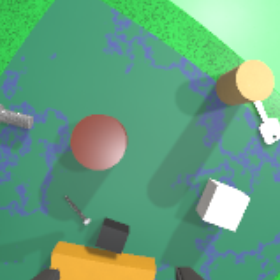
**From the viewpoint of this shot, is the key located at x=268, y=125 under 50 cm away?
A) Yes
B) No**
A

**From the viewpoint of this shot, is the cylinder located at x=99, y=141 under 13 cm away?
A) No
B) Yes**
A

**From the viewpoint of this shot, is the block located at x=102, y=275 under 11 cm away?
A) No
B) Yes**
A

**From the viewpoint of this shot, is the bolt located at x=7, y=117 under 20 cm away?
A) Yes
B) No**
B

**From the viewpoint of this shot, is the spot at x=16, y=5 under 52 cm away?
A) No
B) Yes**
B

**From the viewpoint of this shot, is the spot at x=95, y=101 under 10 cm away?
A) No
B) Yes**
A

